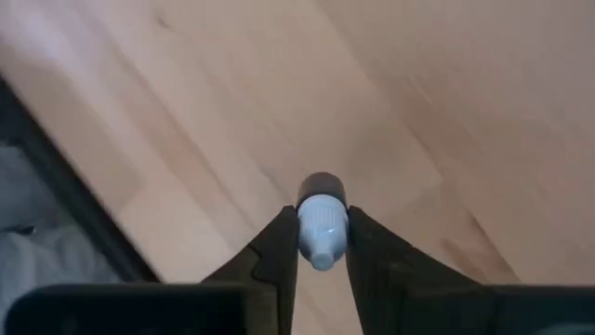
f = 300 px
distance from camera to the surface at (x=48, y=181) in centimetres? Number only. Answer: 21.1
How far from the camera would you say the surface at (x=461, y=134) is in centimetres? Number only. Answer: 12.6
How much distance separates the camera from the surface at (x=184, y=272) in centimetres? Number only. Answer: 20.5
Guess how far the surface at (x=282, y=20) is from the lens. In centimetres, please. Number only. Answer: 13.8
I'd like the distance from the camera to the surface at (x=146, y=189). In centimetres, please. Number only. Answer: 19.6
